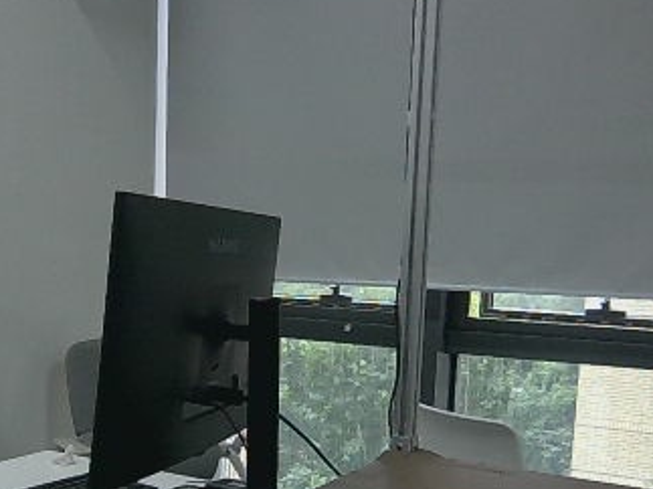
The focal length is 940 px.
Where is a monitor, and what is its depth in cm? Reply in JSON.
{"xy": [191, 312], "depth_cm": 113.1}
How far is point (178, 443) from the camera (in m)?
1.139
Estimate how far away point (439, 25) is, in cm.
136.9
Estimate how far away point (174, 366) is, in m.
1.108
